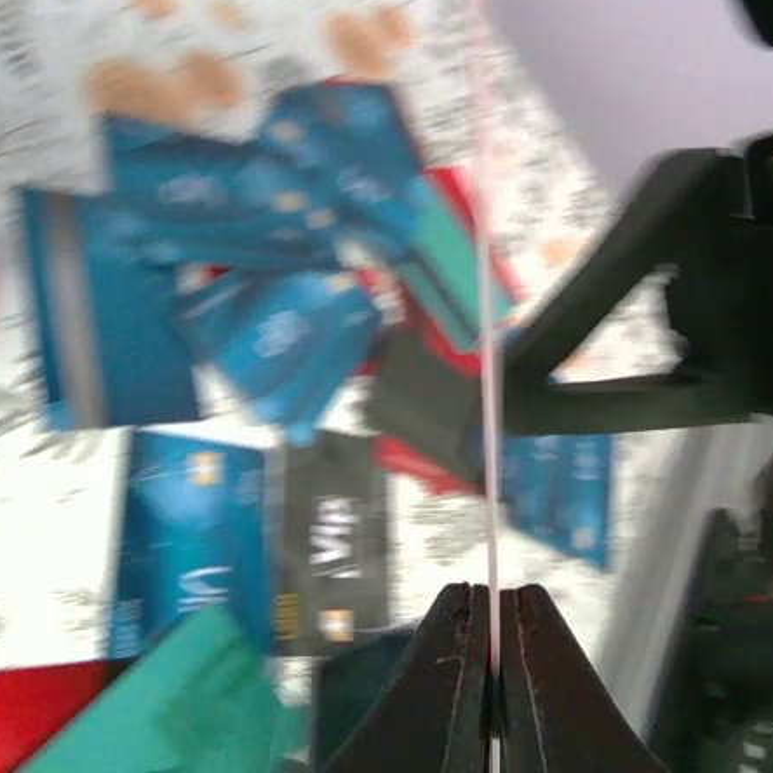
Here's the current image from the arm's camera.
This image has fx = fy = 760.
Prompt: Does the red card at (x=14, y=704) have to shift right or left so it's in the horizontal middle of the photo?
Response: Right.

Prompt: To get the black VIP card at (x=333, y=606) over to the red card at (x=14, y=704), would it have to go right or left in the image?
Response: Left.

